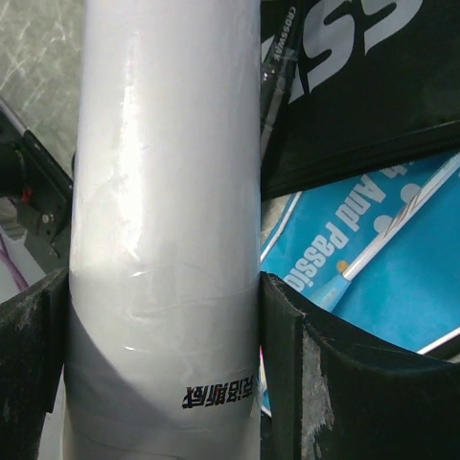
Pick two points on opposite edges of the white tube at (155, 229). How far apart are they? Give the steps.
Actual size ≈ 5.6 cm
Edges: (73, 229), (258, 230)
Size in pixels = sqrt((258 - 73)^2 + (230 - 229)^2) = 185 px
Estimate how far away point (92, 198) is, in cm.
12.1
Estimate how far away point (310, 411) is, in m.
0.083
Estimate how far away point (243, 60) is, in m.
0.127
